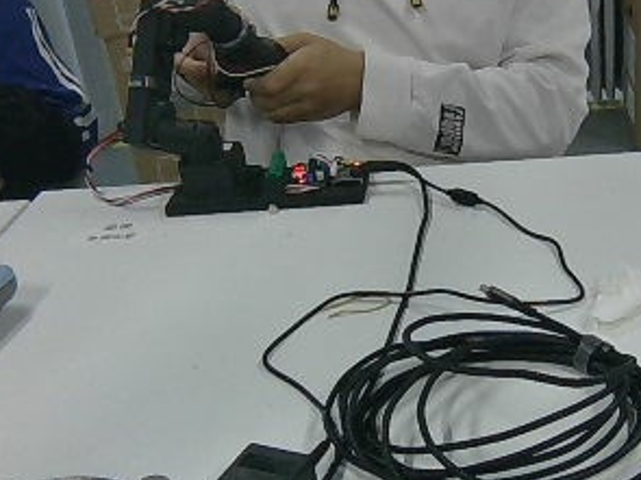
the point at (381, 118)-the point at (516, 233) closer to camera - The point at (516, 233)
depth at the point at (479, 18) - 128 cm
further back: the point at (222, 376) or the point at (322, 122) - The point at (322, 122)
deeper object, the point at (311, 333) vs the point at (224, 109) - The point at (224, 109)
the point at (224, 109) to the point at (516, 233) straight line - 47 cm
